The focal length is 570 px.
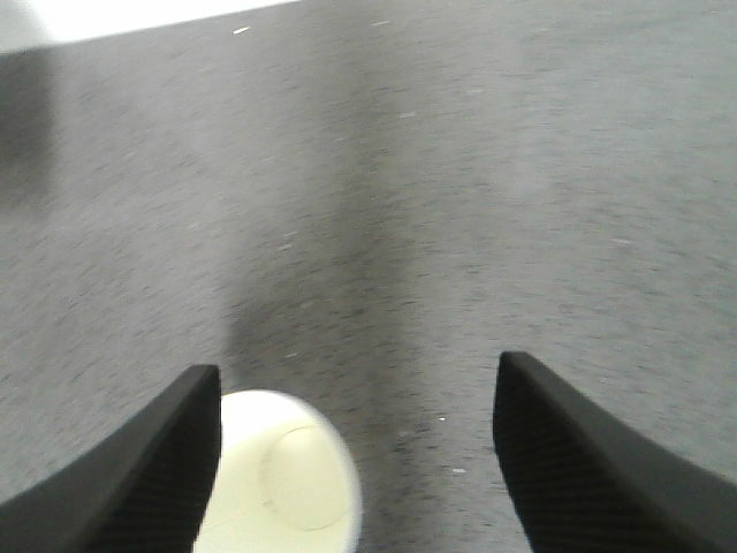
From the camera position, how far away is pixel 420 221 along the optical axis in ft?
1.301

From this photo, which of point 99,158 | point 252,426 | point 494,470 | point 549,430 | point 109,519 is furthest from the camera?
point 99,158

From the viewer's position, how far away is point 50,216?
1.446 ft

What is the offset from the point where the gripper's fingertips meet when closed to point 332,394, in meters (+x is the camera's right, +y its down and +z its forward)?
(-0.017, 0.060, 0.248)

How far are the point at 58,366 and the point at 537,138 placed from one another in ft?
1.224

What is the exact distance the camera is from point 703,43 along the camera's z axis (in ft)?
1.336

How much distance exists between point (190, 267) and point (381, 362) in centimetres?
15.4

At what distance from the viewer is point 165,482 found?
0.282ft

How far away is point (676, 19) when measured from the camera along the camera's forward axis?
41.6cm

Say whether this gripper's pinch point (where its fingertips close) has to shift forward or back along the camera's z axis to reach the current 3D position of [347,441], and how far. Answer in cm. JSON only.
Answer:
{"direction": "forward", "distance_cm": 23.7}

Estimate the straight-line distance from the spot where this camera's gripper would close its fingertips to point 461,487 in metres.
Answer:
0.253

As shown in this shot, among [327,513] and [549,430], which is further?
[327,513]

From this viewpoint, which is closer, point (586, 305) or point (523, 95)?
point (586, 305)

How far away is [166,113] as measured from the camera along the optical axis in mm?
454

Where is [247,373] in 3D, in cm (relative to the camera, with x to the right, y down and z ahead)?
(-7.4, 7.9, 38.2)

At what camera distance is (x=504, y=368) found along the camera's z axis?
11.1 centimetres

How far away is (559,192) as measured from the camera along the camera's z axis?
15.30 inches

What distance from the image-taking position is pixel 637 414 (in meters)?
0.340

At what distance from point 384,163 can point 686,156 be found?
203mm

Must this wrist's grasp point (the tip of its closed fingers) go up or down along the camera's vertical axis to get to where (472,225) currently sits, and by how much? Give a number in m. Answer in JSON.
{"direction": "up", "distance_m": 0.051}

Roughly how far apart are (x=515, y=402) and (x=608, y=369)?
277 mm

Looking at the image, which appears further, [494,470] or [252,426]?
[494,470]

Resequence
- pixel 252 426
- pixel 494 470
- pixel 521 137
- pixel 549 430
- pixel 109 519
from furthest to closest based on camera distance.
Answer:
pixel 521 137 > pixel 494 470 > pixel 252 426 > pixel 549 430 > pixel 109 519

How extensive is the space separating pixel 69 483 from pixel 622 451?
0.245ft

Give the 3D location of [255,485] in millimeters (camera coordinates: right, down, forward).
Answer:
(-63, 140, 349)

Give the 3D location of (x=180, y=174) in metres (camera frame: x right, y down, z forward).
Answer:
(-0.136, -0.062, 0.435)

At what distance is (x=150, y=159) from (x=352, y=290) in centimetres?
19.5
